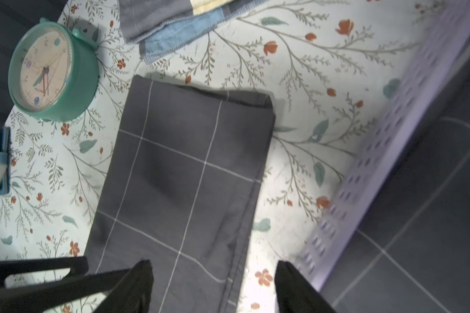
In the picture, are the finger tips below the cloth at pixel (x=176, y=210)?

yes

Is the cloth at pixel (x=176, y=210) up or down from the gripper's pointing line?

down

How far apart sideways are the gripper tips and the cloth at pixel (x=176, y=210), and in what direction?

left by 49mm

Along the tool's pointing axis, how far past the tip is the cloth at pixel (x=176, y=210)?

118mm

